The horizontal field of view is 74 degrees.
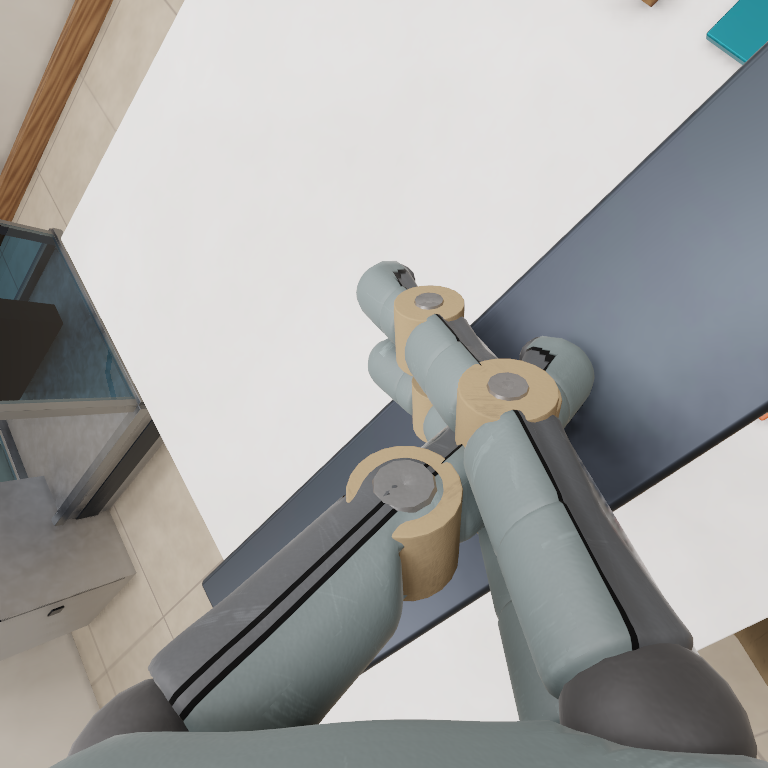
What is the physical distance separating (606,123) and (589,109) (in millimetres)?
26

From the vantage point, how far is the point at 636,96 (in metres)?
0.52

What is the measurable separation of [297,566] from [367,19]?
0.81 m

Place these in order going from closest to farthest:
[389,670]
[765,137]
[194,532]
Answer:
[765,137] < [389,670] < [194,532]

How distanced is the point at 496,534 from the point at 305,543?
0.03m

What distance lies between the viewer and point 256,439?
0.80 meters

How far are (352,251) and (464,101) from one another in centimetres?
23.0

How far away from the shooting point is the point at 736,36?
46.6cm

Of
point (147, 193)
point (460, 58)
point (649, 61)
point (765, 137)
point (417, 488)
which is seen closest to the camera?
point (417, 488)

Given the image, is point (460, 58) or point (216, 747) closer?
point (216, 747)

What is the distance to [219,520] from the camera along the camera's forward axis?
33.45 inches

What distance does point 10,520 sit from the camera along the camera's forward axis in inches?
85.86

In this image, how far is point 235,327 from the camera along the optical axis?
82.5 centimetres

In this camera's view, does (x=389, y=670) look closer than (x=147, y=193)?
Yes

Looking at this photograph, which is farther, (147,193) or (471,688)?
(147,193)

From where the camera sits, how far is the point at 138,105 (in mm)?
955

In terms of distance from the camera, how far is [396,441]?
13.2 centimetres

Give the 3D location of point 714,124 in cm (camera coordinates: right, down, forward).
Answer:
(6.2, -4.9, 9.5)

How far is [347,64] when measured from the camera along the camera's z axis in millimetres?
705

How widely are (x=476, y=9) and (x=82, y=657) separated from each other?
3250 mm

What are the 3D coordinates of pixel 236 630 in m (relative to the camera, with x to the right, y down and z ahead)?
(-0.017, 0.028, 0.057)

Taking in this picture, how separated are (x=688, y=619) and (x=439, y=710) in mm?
324

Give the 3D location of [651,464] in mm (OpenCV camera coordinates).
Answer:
(53, 16, 101)
